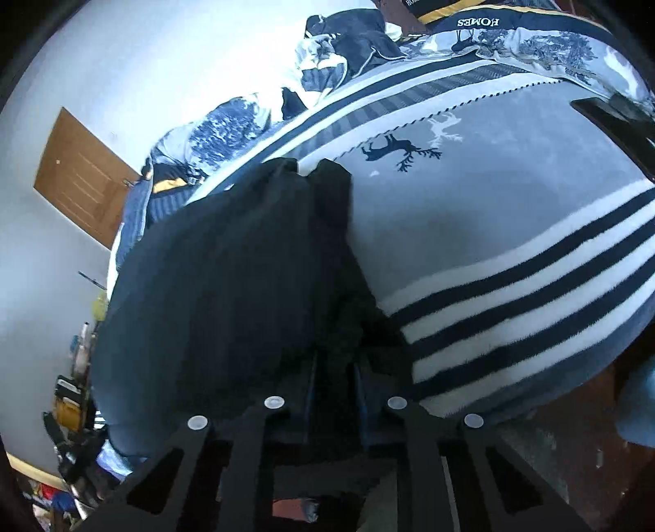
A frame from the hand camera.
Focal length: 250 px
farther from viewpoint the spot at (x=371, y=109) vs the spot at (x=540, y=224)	The spot at (x=371, y=109).
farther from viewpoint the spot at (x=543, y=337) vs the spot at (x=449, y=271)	The spot at (x=449, y=271).
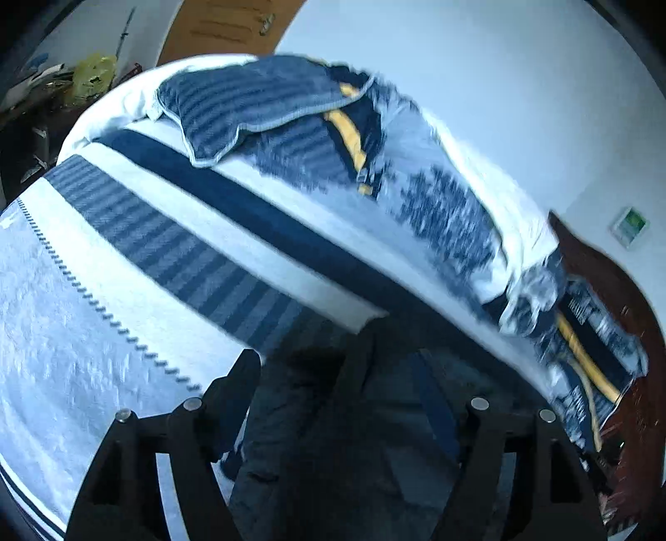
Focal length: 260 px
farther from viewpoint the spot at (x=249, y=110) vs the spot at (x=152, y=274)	The spot at (x=249, y=110).
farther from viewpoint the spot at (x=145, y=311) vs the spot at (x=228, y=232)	The spot at (x=228, y=232).
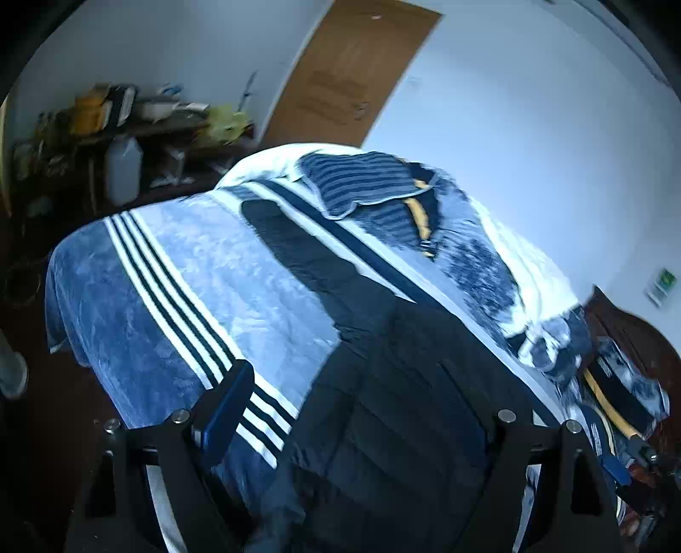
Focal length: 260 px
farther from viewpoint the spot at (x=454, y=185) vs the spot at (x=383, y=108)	The spot at (x=383, y=108).
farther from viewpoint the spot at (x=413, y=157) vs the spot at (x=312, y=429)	The spot at (x=413, y=157).
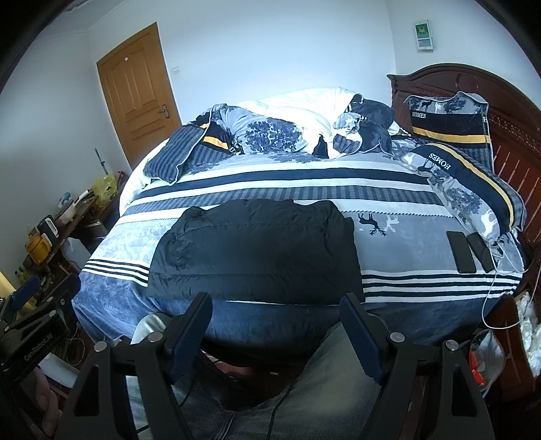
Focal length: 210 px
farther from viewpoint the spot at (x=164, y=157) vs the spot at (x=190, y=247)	The spot at (x=164, y=157).
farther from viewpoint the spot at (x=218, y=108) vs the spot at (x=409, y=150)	The spot at (x=218, y=108).
